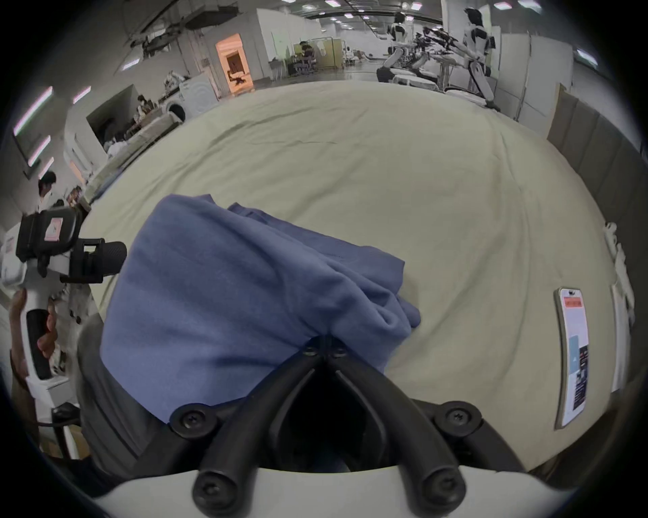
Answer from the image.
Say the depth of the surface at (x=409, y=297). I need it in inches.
4.7
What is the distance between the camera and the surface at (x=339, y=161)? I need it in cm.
20.6
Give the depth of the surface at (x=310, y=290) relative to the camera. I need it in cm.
15.6
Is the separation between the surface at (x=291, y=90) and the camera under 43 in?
Yes
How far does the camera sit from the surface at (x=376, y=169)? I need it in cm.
19.2
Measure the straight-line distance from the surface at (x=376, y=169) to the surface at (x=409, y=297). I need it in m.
0.145
